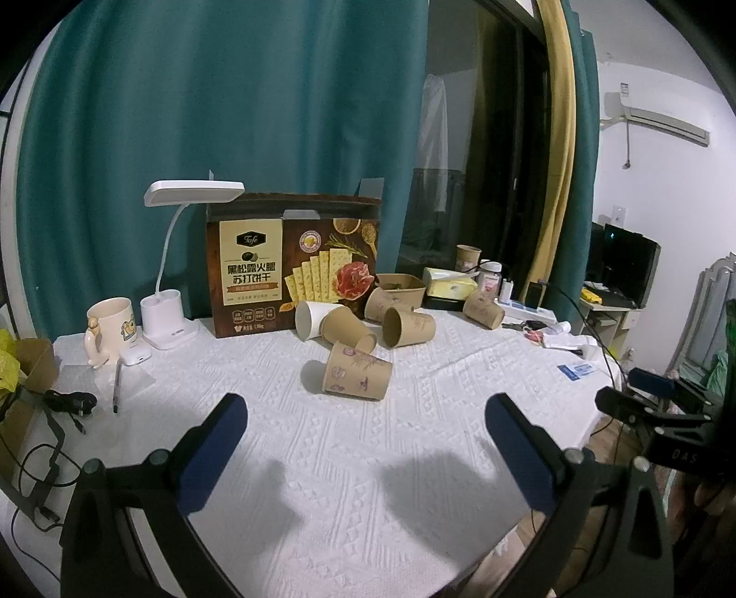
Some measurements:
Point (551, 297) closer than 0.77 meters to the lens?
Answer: No
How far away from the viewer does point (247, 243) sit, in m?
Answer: Point (247, 243) sits about 0.438 meters away.
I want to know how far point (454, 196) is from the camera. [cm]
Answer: It's 134.5 centimeters away.
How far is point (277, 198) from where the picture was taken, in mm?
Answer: Depth: 432 millimeters.
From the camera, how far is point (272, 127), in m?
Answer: 0.455 meters from the camera.
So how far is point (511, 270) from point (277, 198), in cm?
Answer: roughly 114.6 centimeters
